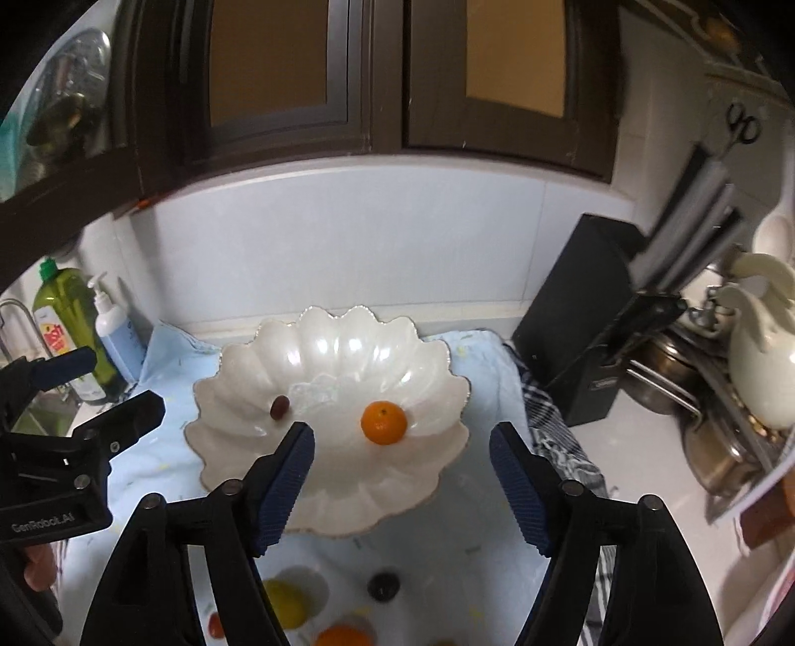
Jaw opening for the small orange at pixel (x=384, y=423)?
2 in
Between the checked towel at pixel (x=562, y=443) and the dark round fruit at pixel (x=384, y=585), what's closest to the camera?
The dark round fruit
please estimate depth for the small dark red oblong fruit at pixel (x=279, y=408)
13 in
